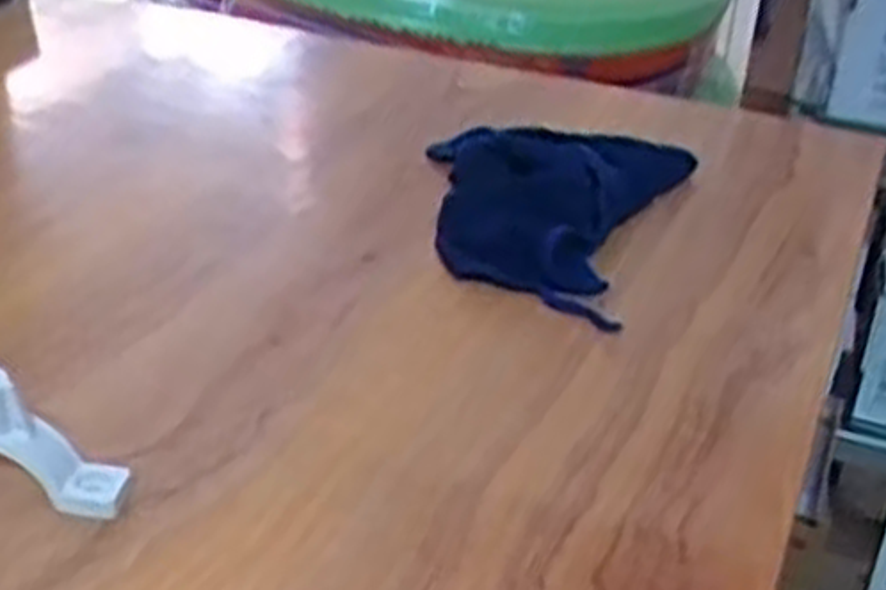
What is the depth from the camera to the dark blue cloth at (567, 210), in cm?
61.9
